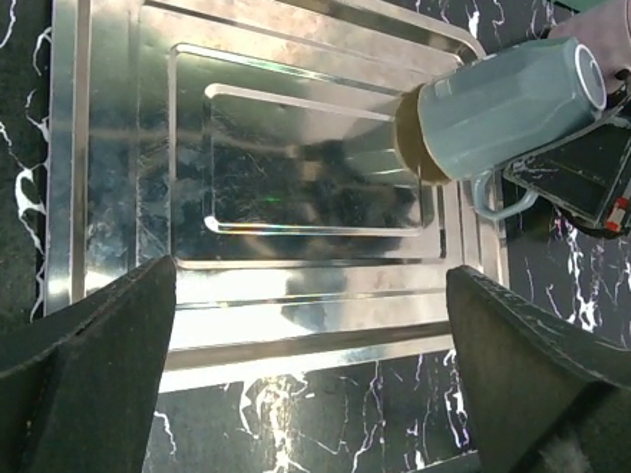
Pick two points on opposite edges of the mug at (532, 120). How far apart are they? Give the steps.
Real size ≈ 12.0 cm
Opposite edges: (438, 164), (603, 88)
Size in pixels = √((603 - 438)² + (164 - 88)²) = 182 px
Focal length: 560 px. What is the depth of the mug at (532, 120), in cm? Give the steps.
Distance from the camera = focal length · real size / size in pixels = 560 · 12.0 / 182 = 36.9 cm
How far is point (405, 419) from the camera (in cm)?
39.1
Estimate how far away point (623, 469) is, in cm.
6.5
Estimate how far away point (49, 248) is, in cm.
26.5
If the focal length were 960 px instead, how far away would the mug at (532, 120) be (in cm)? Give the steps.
Distance from the camera = focal length · real size / size in pixels = 960 · 12.0 / 182 = 63.3 cm
